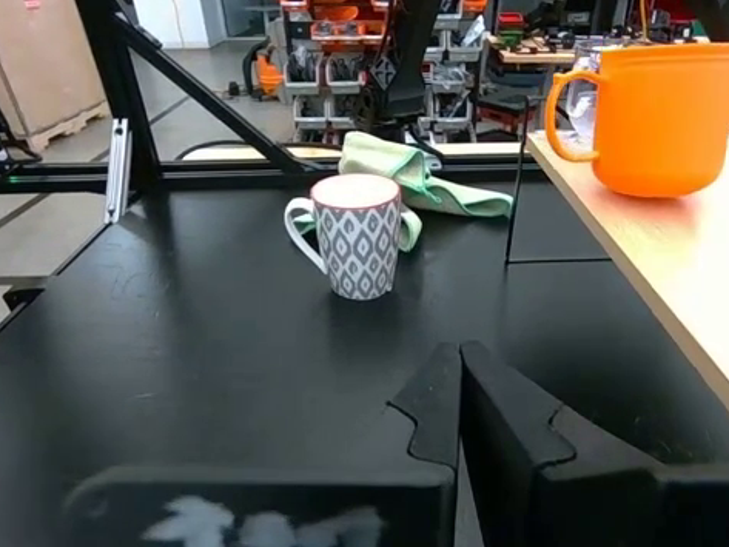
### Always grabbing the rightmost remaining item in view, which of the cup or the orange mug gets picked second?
the cup

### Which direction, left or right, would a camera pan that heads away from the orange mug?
left

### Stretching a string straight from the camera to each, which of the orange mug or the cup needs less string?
the orange mug

